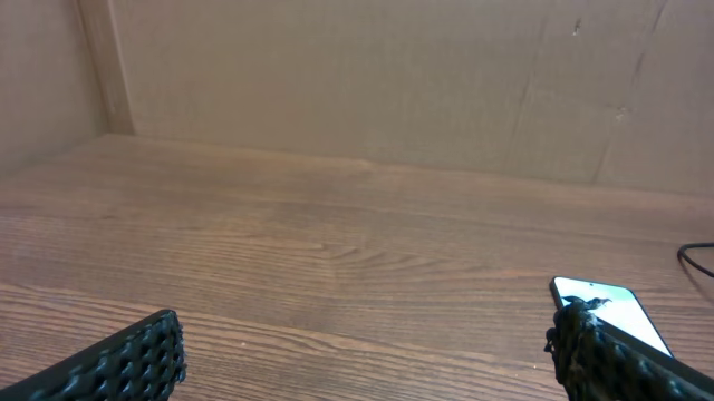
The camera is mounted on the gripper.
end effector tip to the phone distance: 344 millimetres.
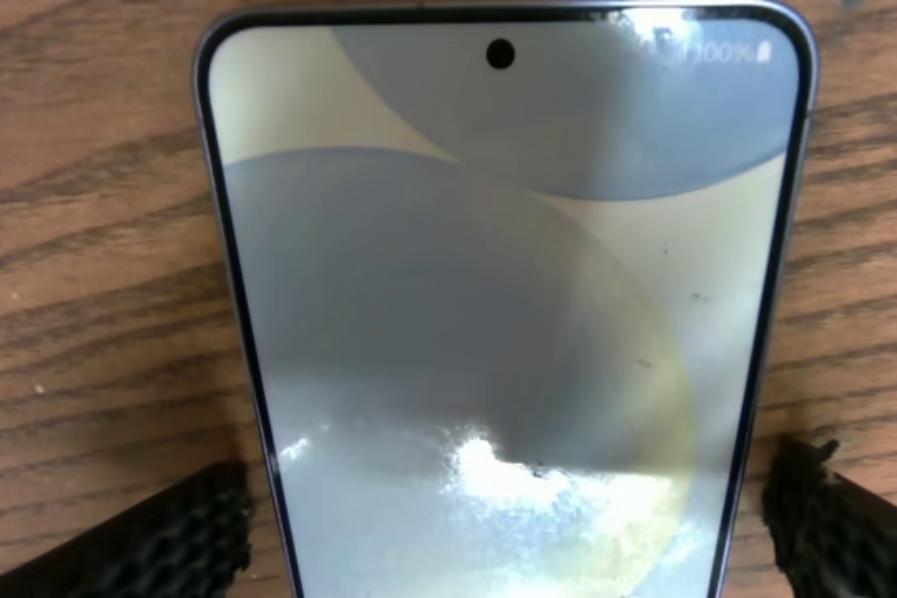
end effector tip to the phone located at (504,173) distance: 55 millimetres.
